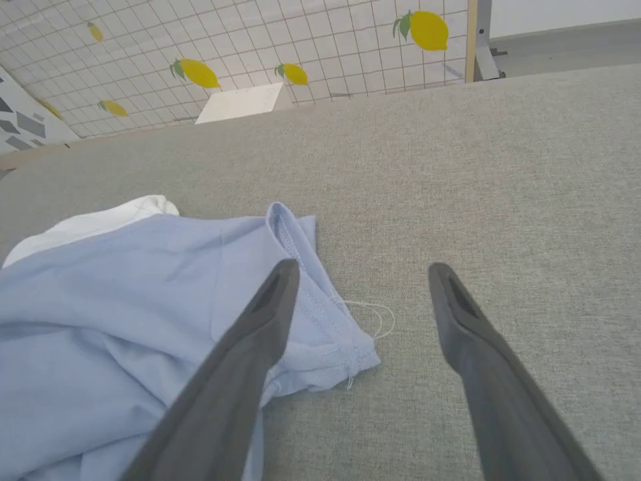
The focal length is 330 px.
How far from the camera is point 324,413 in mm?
172

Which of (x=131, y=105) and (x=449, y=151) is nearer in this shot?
(x=449, y=151)

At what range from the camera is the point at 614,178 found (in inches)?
7.68

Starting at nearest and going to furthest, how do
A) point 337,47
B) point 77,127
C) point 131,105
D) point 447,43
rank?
point 447,43, point 337,47, point 131,105, point 77,127

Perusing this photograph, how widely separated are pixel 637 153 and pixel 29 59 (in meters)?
1.257

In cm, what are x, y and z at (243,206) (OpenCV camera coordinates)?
(-6.3, -2.8, 28.1)

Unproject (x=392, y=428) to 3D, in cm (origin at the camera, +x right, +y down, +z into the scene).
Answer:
(3.6, 9.3, 15.8)

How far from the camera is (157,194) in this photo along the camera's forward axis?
1.078 feet

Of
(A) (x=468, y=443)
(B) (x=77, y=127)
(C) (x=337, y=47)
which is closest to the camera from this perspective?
(A) (x=468, y=443)

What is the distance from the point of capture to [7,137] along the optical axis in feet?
3.828

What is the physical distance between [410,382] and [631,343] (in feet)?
0.363

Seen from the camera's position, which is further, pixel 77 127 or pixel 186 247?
pixel 77 127

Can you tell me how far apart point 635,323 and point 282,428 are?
0.621ft

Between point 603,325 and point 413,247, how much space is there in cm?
10.8

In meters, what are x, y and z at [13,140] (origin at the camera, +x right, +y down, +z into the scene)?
(-1.040, -0.339, 1.173)

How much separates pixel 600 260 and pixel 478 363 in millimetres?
158

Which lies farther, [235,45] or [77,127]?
[77,127]

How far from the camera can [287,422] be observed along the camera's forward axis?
17.5cm

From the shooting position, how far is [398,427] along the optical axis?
0.518ft

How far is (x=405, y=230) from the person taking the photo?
0.220 m

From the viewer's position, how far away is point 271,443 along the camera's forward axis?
0.567 ft

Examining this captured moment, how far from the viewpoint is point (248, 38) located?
0.734 meters

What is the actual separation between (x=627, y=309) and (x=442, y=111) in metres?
0.207
